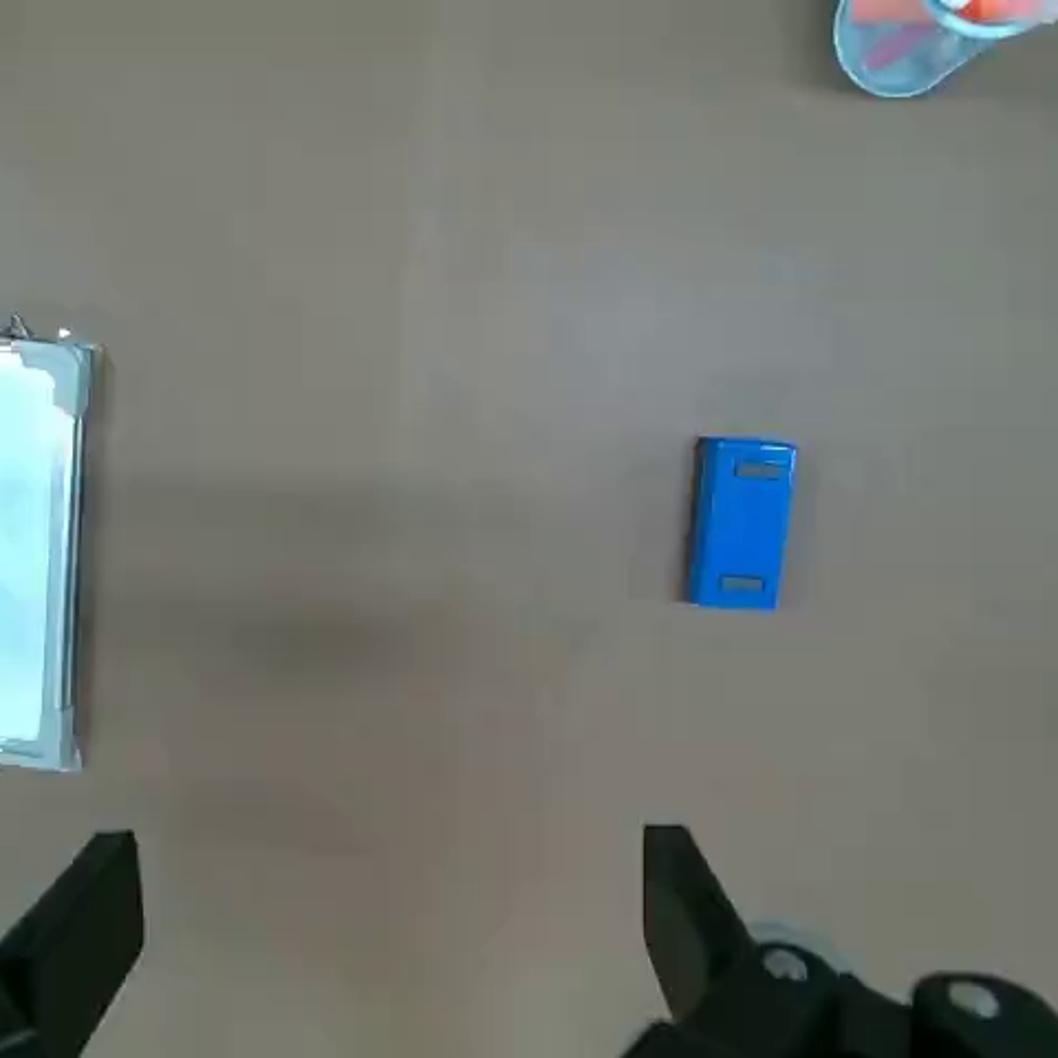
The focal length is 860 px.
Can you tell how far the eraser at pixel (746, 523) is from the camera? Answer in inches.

21.2 in.

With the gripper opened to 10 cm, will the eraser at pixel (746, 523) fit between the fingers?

Yep.

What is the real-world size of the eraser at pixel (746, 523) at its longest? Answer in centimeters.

11.1 cm.

